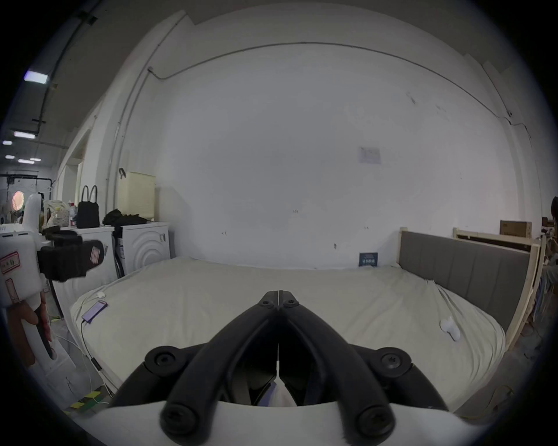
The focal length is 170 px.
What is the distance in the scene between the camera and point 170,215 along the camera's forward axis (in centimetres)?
156.1

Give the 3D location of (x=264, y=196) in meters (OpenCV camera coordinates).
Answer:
(-0.127, -0.227, 1.398)

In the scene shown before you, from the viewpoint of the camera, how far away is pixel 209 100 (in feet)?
4.770

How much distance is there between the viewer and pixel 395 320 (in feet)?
1.584

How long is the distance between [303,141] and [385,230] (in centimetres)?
107.6

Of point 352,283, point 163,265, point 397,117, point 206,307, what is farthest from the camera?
point 397,117

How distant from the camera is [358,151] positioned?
1277mm

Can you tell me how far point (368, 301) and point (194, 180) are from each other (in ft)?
5.710

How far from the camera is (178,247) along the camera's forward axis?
1557mm

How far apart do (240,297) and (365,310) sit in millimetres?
597

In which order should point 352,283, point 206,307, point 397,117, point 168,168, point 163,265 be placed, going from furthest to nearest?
point 168,168, point 397,117, point 163,265, point 352,283, point 206,307

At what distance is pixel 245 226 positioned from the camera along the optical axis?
1428 mm

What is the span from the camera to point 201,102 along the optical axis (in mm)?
1468

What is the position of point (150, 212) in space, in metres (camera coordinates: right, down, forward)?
(-1.354, -0.107, 1.394)

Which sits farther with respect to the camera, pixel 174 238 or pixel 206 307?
pixel 174 238

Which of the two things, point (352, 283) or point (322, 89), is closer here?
point (352, 283)

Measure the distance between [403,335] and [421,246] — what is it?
745 mm

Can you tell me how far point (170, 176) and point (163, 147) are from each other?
44.8 cm

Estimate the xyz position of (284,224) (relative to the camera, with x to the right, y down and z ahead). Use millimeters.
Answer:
(49, 12, 1379)

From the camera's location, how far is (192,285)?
0.836 m

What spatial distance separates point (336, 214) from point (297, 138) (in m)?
0.760

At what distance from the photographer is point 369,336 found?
1.432ft

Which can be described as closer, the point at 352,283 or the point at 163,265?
the point at 352,283
